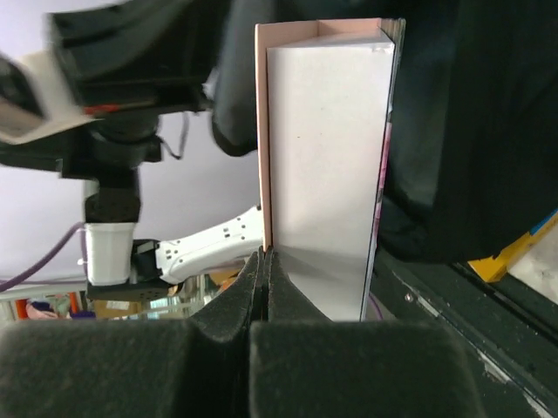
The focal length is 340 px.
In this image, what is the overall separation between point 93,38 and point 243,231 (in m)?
0.363

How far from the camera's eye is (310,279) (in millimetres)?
149

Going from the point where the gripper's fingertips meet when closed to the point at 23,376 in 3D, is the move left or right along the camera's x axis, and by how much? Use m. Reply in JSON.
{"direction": "left", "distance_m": 0.017}

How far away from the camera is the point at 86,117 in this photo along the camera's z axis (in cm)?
23.7

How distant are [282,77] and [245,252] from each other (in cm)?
46.5

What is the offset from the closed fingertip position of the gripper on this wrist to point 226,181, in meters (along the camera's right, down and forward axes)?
(-0.125, -0.089, 0.662)

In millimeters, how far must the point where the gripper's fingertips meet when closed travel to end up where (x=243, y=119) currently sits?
165

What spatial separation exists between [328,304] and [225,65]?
0.187 meters

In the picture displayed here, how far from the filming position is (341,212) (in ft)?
0.417

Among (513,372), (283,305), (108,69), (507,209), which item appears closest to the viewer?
(283,305)

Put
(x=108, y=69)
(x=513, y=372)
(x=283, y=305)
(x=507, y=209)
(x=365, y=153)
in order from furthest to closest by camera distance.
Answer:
(x=513, y=372) > (x=507, y=209) > (x=108, y=69) > (x=365, y=153) > (x=283, y=305)

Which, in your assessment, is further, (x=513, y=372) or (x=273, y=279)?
(x=513, y=372)

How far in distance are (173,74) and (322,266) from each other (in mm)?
186

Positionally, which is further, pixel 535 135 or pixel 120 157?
pixel 120 157

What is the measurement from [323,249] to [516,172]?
18.6 cm

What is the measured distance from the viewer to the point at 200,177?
0.782 m

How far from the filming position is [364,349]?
0.105 feet

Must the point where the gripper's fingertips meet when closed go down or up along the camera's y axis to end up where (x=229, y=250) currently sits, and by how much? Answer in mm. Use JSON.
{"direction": "down", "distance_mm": 43}

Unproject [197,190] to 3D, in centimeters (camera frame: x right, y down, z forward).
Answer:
(-19.5, -4.8, 79.4)

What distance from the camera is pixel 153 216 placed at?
2.562ft

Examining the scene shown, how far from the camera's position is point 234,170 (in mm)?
807

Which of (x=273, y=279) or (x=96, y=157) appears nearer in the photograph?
(x=273, y=279)

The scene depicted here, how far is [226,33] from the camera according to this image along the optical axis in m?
0.239

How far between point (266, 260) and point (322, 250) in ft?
0.085

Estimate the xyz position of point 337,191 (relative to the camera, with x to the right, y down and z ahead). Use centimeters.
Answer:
(2.0, -0.7, 12.3)

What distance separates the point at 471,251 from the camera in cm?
28.7

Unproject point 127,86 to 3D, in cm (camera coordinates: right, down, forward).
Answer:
(-10.5, -8.5, 23.2)
